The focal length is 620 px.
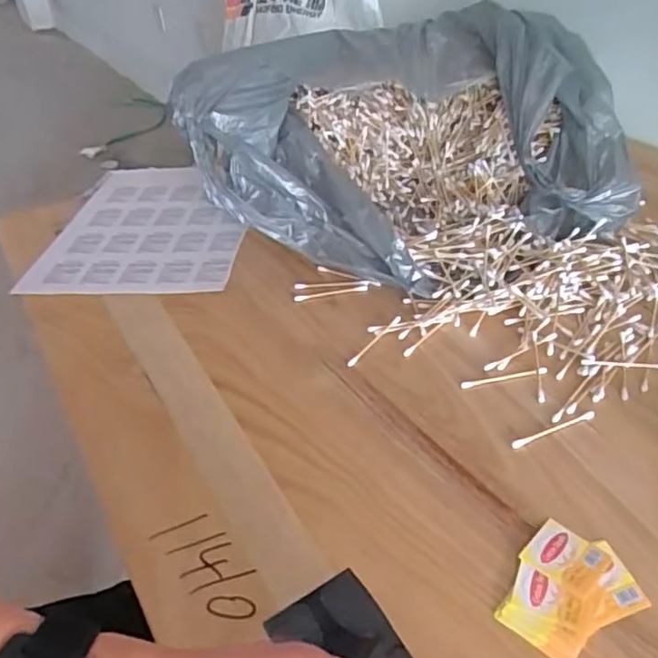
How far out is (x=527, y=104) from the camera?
63.2 centimetres

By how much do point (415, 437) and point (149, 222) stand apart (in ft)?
1.45

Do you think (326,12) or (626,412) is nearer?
(626,412)

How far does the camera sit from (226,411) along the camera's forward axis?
1.616ft

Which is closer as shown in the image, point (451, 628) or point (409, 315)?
point (451, 628)

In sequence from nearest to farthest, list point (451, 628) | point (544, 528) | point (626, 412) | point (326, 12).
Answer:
point (451, 628) < point (544, 528) < point (626, 412) < point (326, 12)

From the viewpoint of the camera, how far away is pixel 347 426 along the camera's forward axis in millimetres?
465

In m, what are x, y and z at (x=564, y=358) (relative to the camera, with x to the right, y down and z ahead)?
(0.192, 0.024, 0.494)

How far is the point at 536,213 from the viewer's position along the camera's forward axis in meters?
0.62

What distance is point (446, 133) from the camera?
2.421ft

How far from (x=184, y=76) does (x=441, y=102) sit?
302 mm

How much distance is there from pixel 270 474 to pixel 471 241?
0.30 metres

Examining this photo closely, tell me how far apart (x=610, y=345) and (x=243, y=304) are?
1.090 ft

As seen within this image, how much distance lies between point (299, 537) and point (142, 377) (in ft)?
0.70

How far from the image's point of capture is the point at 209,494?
0.43 metres

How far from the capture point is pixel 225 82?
62.5 cm

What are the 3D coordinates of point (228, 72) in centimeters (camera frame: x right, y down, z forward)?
(-10.0, -25.7, 62.2)

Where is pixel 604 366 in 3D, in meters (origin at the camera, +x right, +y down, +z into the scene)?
(0.220, 0.030, 0.480)

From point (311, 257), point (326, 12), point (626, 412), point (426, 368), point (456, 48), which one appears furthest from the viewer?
point (326, 12)

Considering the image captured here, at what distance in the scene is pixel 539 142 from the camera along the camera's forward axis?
670 mm

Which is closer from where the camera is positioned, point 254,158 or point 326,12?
point 254,158

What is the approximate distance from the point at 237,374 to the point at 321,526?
0.17 metres

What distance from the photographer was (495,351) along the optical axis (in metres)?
0.51
